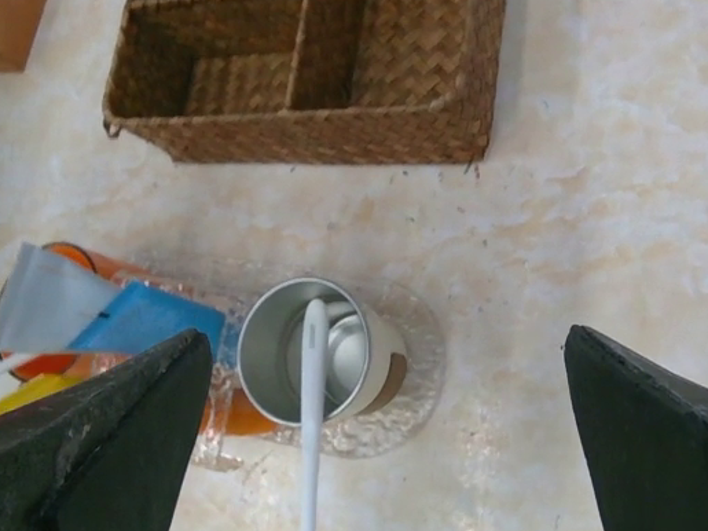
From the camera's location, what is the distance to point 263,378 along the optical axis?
33.7 cm

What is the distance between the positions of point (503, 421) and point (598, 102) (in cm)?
21.0

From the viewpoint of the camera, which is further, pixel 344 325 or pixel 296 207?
pixel 296 207

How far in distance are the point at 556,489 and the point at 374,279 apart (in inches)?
6.73

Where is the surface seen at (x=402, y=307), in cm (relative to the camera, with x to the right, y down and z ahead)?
(3.2, 2.7, 39.1)

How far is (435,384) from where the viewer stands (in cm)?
37.1

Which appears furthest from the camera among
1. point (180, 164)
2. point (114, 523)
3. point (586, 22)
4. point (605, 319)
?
point (180, 164)

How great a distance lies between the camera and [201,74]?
0.504m

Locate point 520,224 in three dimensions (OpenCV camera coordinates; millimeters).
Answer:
(106, -26, 371)

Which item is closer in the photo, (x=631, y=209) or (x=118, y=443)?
(x=118, y=443)

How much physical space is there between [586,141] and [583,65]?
5.4cm

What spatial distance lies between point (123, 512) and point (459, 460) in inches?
11.08

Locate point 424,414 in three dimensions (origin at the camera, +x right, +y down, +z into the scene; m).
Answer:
(0.044, 0.093, 0.370)

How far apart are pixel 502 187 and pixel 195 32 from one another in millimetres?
268

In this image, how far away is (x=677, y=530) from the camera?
0.088 meters

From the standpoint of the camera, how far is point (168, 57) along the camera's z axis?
1.582ft

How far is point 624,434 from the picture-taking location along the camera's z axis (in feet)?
0.358

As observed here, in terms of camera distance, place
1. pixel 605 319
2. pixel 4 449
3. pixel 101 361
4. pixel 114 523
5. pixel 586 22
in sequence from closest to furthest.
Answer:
pixel 4 449 < pixel 114 523 < pixel 101 361 < pixel 605 319 < pixel 586 22

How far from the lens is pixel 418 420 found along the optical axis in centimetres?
37.0

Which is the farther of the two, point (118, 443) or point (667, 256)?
point (667, 256)

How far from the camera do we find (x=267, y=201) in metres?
0.451

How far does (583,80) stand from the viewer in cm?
37.5

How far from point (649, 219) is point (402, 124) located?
0.158m
